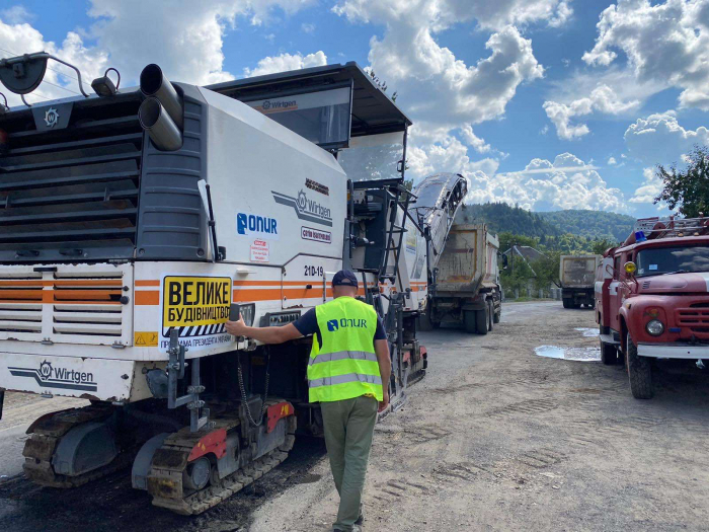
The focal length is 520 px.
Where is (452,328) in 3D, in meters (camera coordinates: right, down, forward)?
(2.97, 1.91, 15.77)

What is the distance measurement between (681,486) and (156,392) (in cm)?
414

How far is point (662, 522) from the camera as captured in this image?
11.9 ft

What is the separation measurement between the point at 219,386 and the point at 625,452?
391 cm

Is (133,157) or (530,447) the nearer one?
(133,157)

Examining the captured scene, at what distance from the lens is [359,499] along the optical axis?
3.36 meters

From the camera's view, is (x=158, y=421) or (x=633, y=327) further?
(x=633, y=327)

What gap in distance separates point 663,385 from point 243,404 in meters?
6.54

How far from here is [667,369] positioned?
7.34m

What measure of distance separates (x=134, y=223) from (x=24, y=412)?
4.42 meters

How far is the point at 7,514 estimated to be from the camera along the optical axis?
3.79 metres

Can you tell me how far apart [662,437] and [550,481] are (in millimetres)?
1950

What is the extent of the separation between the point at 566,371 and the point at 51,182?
27.4 ft

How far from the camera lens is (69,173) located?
11.9 feet

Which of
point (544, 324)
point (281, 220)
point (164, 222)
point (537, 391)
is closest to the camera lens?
point (164, 222)

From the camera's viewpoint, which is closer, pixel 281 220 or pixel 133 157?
pixel 133 157

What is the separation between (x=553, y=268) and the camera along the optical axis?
42.7 metres

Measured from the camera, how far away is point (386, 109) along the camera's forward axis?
6.29 m

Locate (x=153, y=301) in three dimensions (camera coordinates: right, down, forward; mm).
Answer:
(-1206, 213, 3111)

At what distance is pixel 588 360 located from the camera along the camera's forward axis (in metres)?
10.1

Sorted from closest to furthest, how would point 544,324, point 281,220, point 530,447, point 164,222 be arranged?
point 164,222 < point 281,220 < point 530,447 < point 544,324

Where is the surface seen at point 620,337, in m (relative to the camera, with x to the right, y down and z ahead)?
(3.97, 1.07, 7.75)

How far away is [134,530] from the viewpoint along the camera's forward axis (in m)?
3.55
